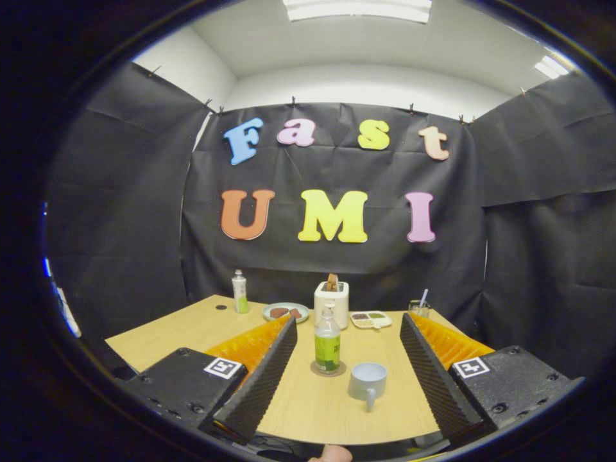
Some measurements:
Q1. Which lies at the greater depth: the small bottle located at (240, 292) or the coaster located at (317, 371)? Use a full sentence.
A1. In terms of distance to the camera, between the small bottle located at (240, 292) and the coaster located at (317, 371) the larger belongs to the small bottle.

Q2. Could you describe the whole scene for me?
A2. A wide fisheye view shows a light wooden table set with some tableware, drinks and a kitchen appliance, with two gripper jaws reaching in from the sides. Black cloth hangs around the table, and big colourful letters on it spell "Fast UMI". Ceiling lights brighten the white room above.

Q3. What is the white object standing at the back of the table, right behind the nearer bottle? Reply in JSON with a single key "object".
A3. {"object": "toaster"}

Q4. Along the viewing direction, how far away is the cup located at (367, 383)? Measure in cm. Use a full sentence.
A4. Seen from the camera, the cup located at (367, 383) lies at a depth of 28 cm.

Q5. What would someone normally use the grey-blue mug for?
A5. Drinking hot or cold beverages

